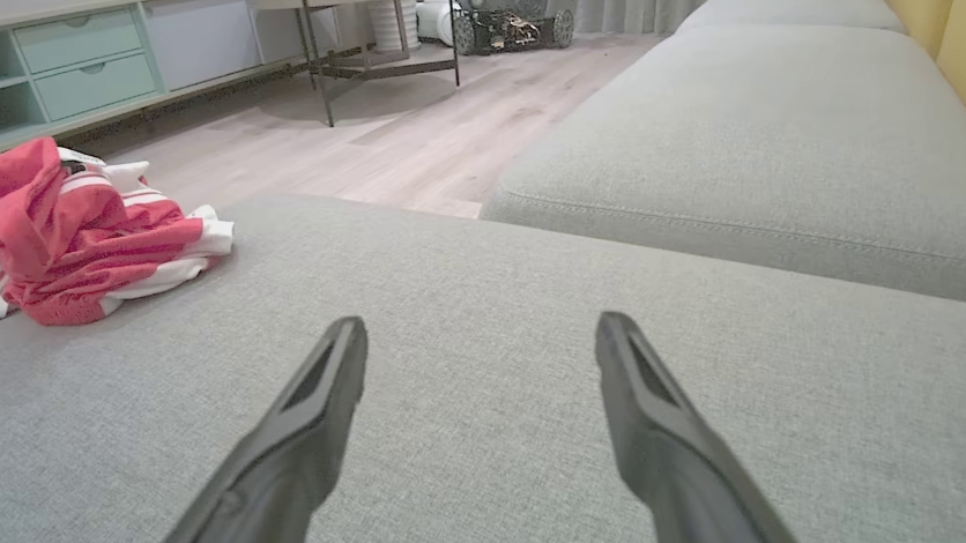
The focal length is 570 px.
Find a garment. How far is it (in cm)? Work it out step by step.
Position in the image: (69, 243)
Edges: (65, 149), (76, 324)
Size in the image = √((76 − 65)² + (324 − 149)²) = 175 px
Physical size ≈ 13.1 cm
Depth = focal length × physical size / size in the image = 570 × 13.1 / 175 = 42.7 cm
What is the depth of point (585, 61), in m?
2.89
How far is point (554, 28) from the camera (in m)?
3.22
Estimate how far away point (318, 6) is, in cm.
203.6
